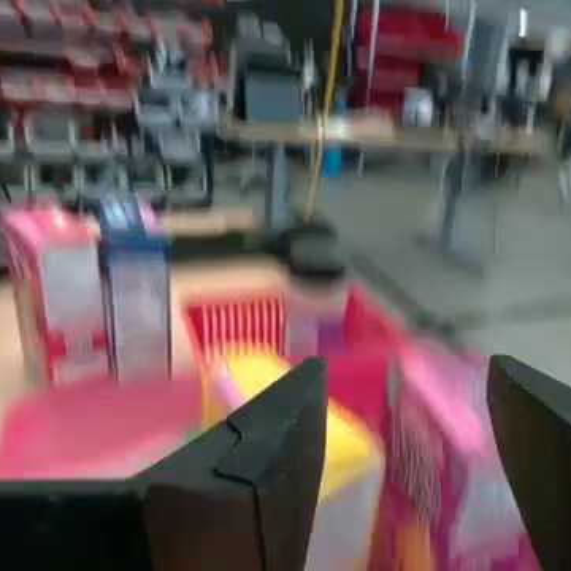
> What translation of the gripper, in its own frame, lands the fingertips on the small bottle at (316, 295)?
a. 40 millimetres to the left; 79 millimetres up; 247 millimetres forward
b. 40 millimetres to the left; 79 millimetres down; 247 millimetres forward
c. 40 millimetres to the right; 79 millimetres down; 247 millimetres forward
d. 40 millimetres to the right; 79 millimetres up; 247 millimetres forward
b
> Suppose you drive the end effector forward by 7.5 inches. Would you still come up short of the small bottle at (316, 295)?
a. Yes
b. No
a
